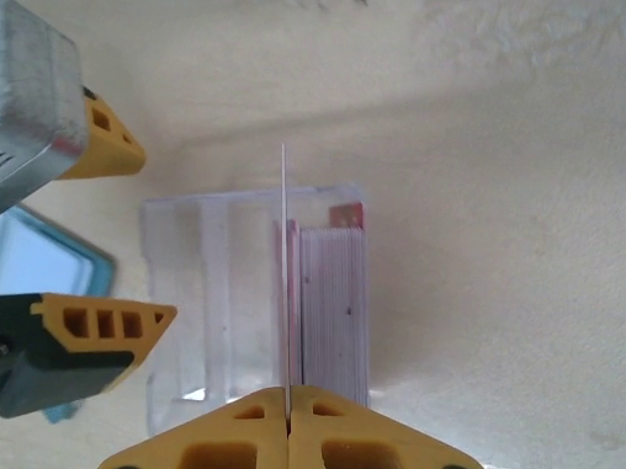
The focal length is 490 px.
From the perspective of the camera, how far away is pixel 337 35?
0.704 ft

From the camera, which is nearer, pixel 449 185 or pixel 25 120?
pixel 25 120

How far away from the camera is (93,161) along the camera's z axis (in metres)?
0.220

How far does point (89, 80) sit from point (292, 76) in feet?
0.407

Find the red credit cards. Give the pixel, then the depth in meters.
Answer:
[332,312], 0.136 meters

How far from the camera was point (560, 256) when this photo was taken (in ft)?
0.618

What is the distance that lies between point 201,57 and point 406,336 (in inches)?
6.52

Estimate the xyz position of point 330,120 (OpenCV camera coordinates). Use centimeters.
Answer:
(0.8, -5.1, 21.7)

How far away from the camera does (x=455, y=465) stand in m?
0.065

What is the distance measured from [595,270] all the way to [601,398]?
48 mm

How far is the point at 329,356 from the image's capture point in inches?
5.36

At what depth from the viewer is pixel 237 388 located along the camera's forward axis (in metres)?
0.239

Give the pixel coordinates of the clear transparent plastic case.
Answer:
(206, 299)

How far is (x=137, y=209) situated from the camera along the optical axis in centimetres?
25.7

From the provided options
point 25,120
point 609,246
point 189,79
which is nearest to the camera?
point 25,120

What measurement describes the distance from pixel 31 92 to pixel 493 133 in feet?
0.529

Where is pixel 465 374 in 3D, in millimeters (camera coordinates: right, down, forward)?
(62, 58, 202)

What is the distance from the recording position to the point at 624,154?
7.08 inches
